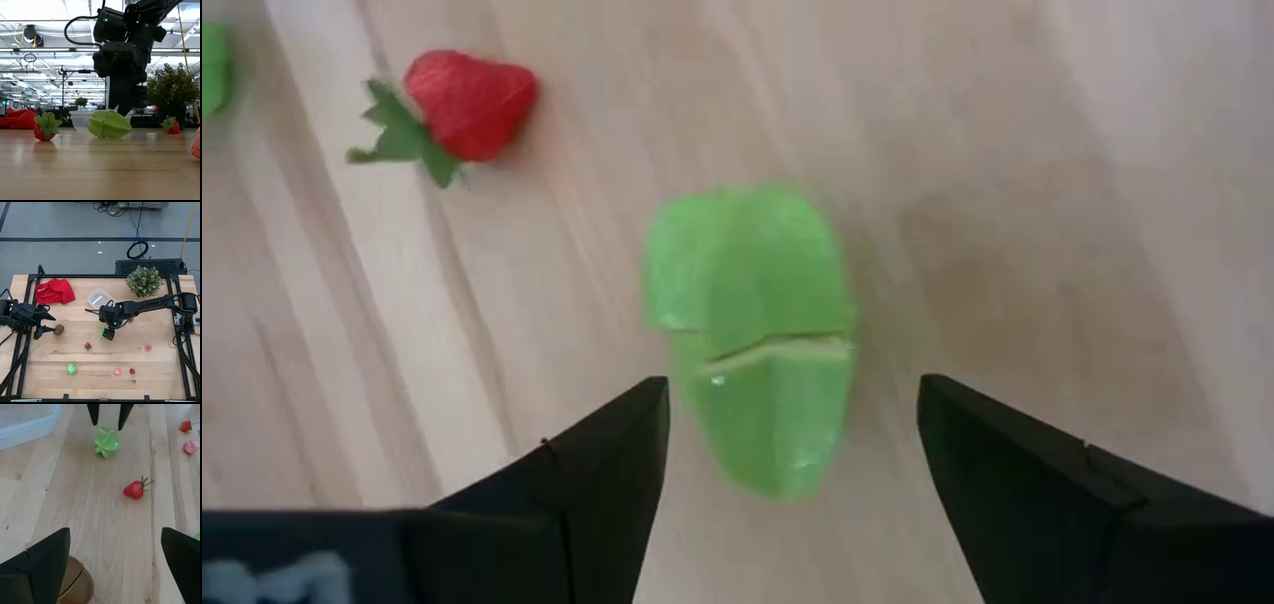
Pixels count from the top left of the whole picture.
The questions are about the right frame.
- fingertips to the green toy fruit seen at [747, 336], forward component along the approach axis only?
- 6 mm
